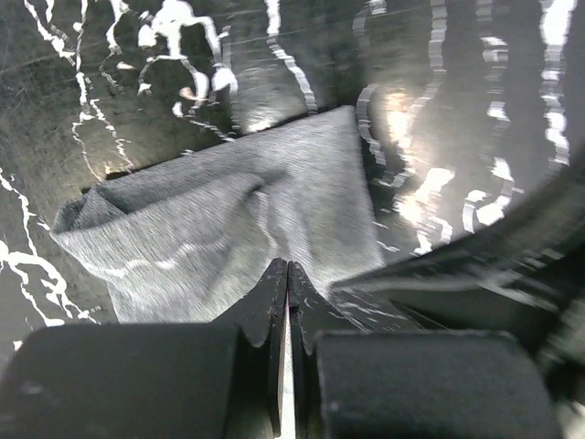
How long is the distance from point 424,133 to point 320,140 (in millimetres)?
58

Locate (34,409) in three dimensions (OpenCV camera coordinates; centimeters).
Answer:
(-2.2, 1.6, 3.0)

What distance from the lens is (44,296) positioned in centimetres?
17.3

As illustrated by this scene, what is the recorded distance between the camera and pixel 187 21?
148 millimetres

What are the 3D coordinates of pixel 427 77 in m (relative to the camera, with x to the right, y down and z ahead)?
(0.067, -0.073, 0.177)

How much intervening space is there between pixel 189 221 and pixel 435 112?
135mm

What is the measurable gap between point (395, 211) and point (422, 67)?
7.5cm

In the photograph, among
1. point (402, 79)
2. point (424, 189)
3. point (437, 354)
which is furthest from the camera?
point (424, 189)

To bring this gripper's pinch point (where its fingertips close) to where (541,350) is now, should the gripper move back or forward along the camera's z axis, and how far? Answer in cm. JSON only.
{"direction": "back", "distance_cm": 5.5}

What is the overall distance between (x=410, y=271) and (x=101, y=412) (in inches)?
4.50

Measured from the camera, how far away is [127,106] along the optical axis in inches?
6.03

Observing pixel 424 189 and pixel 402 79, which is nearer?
pixel 402 79

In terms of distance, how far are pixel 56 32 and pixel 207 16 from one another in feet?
0.194

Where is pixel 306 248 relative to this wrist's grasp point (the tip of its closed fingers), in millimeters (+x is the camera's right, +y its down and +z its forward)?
(9, -6, 37)

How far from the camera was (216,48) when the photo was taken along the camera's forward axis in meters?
0.153

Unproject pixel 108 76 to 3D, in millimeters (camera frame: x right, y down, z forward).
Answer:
(-78, -61, 148)

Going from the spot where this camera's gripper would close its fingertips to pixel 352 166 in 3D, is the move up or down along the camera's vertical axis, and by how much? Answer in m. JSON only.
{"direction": "up", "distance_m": 0.048}

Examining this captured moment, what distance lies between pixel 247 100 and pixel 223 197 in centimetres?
4.6

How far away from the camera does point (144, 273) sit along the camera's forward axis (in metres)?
0.162

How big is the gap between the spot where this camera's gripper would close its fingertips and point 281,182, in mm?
46

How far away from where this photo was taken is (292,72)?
0.536 feet

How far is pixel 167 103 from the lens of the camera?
0.156 metres

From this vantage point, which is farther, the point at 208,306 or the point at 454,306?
the point at 208,306

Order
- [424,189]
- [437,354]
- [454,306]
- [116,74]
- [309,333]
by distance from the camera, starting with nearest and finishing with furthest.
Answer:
[437,354], [309,333], [454,306], [116,74], [424,189]

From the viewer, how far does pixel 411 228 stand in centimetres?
20.5

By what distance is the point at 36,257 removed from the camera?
16.6 cm

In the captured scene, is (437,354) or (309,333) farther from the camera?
(309,333)
